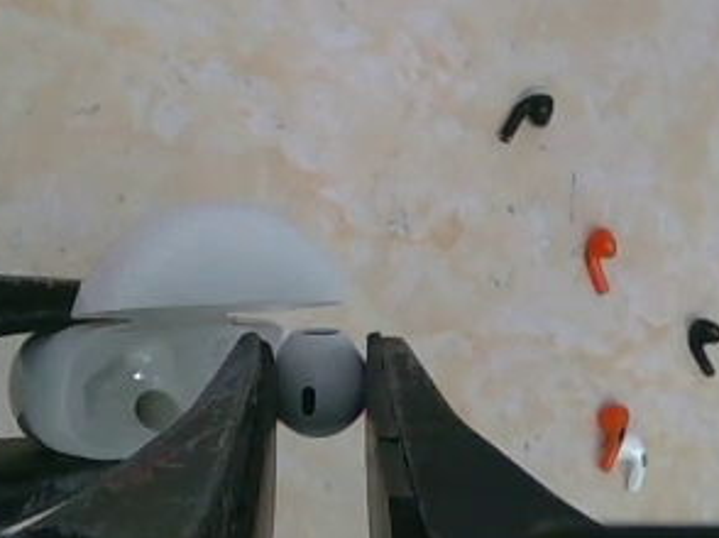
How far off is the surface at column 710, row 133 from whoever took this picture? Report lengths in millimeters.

514 millimetres

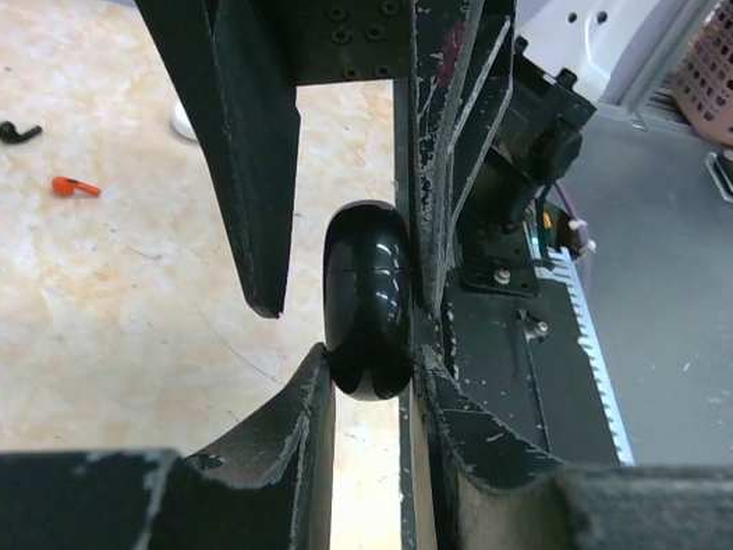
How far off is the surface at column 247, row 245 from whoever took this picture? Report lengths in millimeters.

131 millimetres

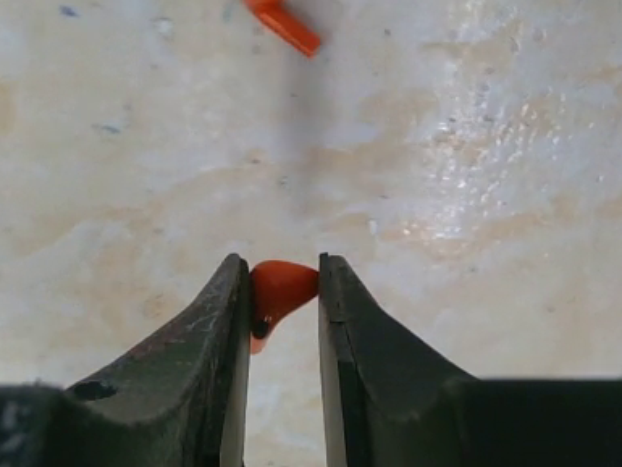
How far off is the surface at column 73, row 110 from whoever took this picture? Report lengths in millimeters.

179 millimetres

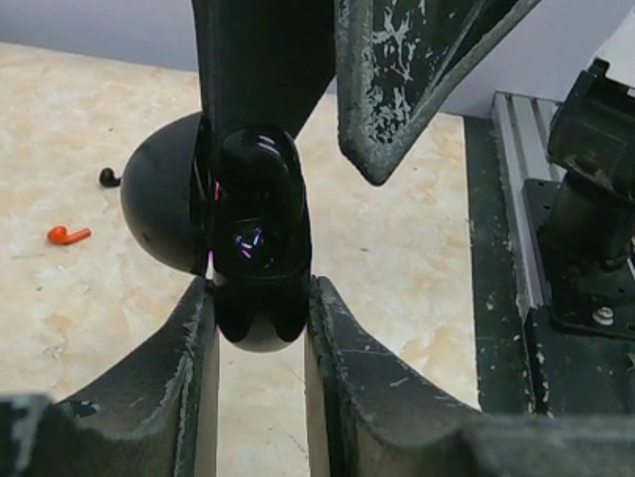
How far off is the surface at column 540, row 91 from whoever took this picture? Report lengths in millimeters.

770 millimetres

